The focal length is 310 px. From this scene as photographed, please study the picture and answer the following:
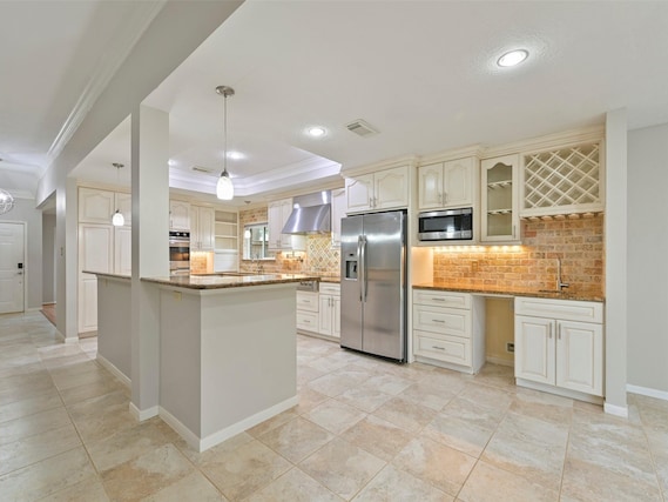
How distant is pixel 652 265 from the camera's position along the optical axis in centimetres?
296

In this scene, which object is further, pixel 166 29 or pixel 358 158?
pixel 358 158

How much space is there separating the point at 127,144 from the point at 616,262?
466 cm

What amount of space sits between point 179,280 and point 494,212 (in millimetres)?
3206

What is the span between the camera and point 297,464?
6.26 feet

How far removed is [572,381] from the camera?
2.82m

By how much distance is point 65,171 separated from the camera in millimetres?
4388

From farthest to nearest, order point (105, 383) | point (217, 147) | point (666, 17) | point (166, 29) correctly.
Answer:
1. point (217, 147)
2. point (105, 383)
3. point (166, 29)
4. point (666, 17)

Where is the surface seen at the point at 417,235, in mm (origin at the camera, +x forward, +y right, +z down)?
(3829, 1003, -185)

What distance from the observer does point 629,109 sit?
8.64 feet

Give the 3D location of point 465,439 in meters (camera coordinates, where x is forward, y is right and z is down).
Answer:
(2.21, 0.91, 1.31)

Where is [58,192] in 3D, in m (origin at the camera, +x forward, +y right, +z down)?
(4.78, -4.26, -0.90)

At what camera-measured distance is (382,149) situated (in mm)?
3581

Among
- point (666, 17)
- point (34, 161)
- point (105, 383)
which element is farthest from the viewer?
point (34, 161)

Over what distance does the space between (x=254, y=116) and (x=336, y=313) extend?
2.86m

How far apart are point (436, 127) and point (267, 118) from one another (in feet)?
5.13

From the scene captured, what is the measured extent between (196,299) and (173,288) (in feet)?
0.79

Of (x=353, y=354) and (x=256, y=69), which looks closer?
(x=256, y=69)

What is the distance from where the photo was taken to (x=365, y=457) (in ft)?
6.52

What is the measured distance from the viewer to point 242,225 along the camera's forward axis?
705 cm

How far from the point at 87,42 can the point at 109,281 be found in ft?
7.56

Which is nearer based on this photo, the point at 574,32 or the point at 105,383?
the point at 574,32

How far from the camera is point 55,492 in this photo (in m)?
1.67
